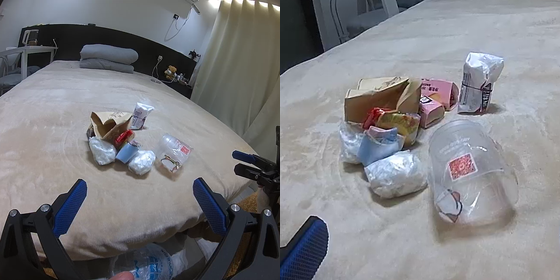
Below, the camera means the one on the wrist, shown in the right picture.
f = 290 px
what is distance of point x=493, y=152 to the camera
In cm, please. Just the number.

23.1

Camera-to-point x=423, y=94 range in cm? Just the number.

41.1

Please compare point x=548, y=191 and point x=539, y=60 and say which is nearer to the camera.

point x=548, y=191

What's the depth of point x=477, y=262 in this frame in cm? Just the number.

21.9

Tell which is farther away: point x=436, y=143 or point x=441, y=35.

point x=441, y=35

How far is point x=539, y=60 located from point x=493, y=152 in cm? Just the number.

29.3

